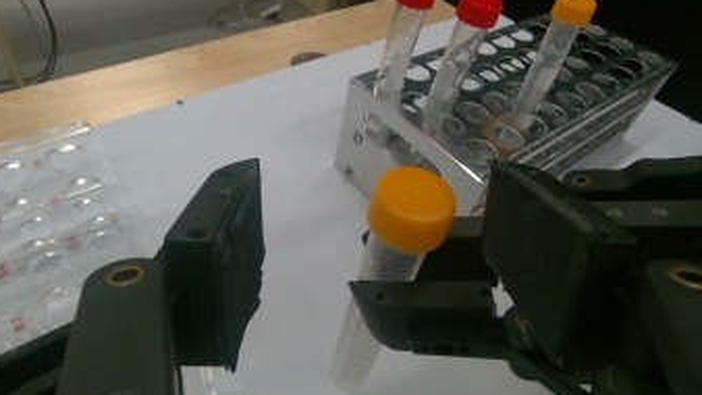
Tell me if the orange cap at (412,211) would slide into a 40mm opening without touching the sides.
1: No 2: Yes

2

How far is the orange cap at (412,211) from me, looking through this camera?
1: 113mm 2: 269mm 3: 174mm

1

